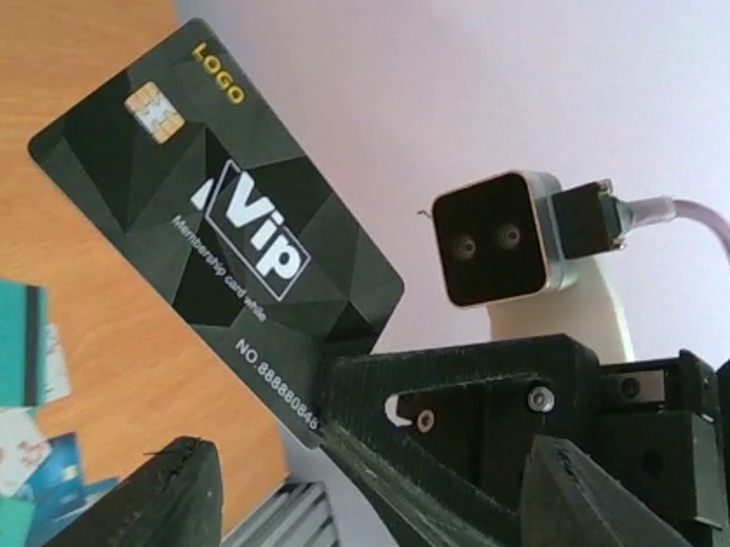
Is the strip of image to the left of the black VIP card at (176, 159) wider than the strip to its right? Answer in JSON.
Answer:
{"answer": "no"}
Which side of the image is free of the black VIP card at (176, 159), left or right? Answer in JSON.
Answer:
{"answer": "right"}
